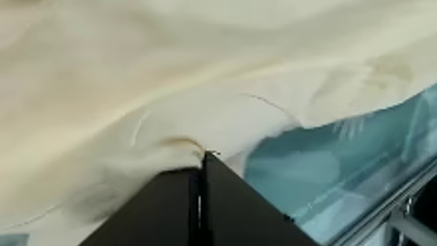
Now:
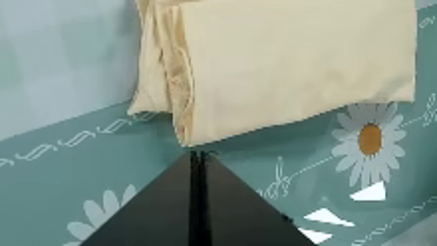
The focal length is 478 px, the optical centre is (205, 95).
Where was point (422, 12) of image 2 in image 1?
out of view
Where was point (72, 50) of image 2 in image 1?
out of view
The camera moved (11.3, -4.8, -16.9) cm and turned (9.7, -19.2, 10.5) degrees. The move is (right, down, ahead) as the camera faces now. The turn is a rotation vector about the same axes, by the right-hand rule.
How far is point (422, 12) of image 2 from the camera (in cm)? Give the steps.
In image 1: out of view, so can't triangulate
Estimated depth ≈ 60.0 cm
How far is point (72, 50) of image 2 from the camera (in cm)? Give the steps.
In image 1: out of view, so can't triangulate
Estimated depth ≈ 40.1 cm
